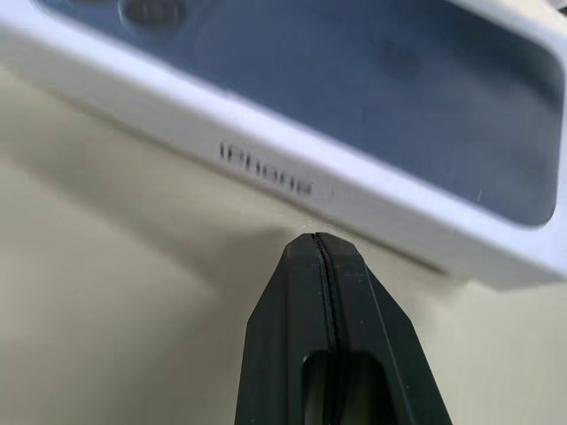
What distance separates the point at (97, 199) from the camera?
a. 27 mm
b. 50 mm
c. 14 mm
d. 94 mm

d

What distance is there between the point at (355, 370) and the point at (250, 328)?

20 mm

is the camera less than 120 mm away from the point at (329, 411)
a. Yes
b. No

a

